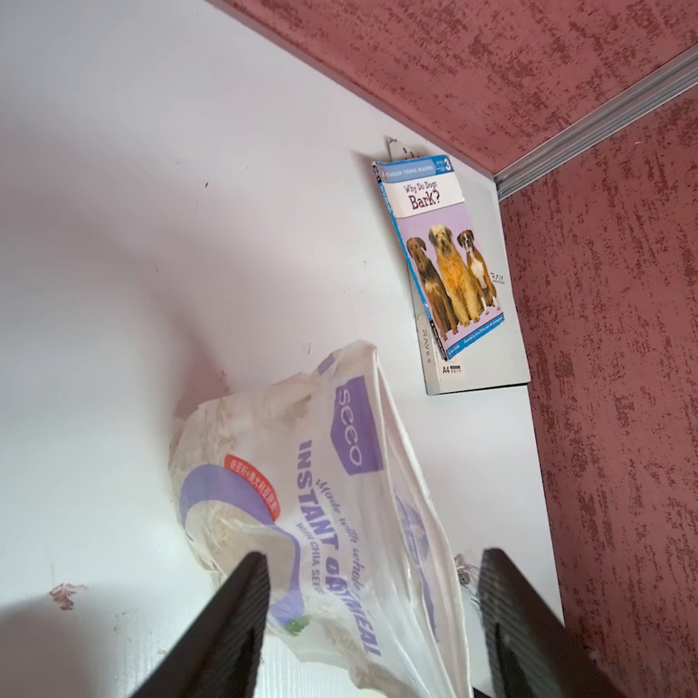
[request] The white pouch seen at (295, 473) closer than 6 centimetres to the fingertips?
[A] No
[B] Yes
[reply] A
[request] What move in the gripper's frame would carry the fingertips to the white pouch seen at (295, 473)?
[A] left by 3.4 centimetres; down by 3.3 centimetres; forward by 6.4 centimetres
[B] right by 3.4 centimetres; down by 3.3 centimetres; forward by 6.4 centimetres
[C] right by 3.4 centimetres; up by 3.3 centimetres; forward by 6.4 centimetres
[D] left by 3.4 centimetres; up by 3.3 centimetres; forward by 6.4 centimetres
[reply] A
